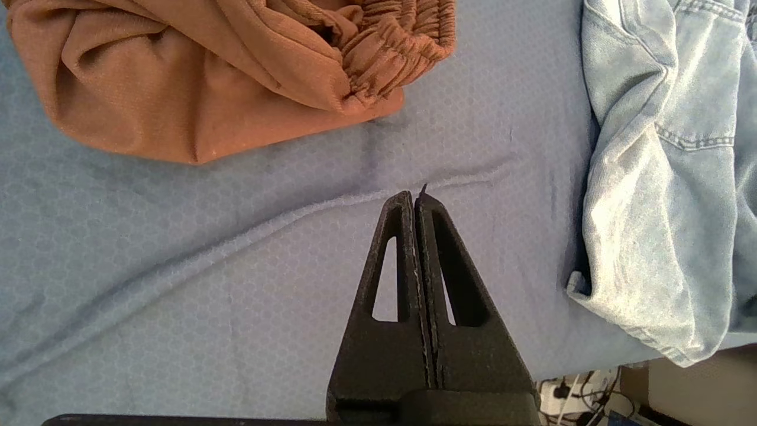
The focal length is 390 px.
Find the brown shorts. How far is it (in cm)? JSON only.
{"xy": [206, 77], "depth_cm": 20.8}
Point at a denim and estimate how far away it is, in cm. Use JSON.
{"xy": [650, 177], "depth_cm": 37.7}
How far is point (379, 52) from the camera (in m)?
0.183
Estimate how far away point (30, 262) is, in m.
0.195
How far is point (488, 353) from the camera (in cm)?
7.6
